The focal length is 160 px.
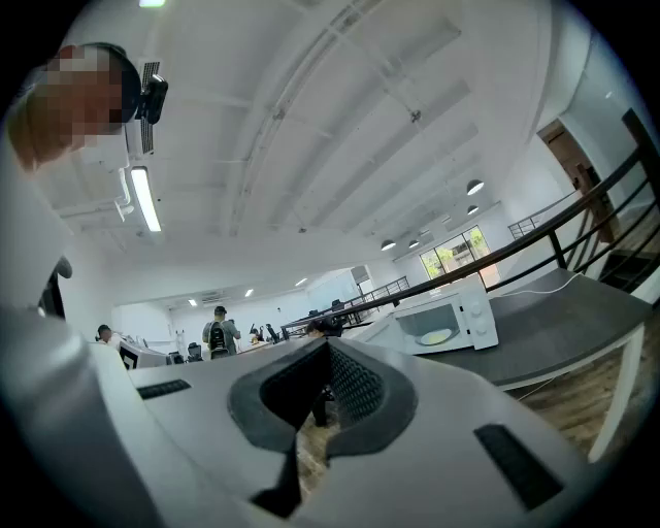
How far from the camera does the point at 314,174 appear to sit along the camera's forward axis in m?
2.98

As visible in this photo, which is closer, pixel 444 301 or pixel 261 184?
pixel 444 301

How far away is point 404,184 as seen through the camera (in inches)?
165.23

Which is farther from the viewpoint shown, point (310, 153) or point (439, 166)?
point (439, 166)

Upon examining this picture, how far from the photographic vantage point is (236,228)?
345.1 cm

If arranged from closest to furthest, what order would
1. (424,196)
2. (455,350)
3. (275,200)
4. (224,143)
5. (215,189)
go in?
(455,350)
(224,143)
(215,189)
(275,200)
(424,196)

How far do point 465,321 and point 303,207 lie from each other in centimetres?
425.3

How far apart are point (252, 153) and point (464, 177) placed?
22.038ft

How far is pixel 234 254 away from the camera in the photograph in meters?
3.62

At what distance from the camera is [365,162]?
331.2cm

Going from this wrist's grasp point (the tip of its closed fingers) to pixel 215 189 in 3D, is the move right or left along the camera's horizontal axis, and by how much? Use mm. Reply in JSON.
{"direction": "left", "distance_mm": 2116}

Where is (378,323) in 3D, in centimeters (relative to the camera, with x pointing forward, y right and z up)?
(69.1, 23.1, -28.2)

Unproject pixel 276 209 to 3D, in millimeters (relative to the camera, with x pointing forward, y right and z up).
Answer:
(3760, -1361, 1378)

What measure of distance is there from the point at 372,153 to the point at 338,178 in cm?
101.8

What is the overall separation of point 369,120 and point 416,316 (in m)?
3.33

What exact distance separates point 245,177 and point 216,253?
7.100ft

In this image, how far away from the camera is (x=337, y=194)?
13.641ft

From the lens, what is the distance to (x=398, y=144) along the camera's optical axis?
113.40 inches

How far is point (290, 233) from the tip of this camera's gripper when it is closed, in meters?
4.77

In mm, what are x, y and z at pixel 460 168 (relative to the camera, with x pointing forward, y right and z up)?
(3859, 4410, 3216)

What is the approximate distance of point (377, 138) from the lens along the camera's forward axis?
2722mm

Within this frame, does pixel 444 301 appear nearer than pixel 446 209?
Yes

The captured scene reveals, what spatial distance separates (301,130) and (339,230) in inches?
151.57

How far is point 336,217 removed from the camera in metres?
5.03

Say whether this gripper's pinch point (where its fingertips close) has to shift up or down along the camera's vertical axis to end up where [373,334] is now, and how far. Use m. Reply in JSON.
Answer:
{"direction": "down", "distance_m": 0.268}

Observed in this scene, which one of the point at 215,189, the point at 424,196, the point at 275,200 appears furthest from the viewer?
the point at 424,196

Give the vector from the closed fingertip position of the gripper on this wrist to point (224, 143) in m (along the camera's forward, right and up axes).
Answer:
(1.588, -1.552, 1.821)
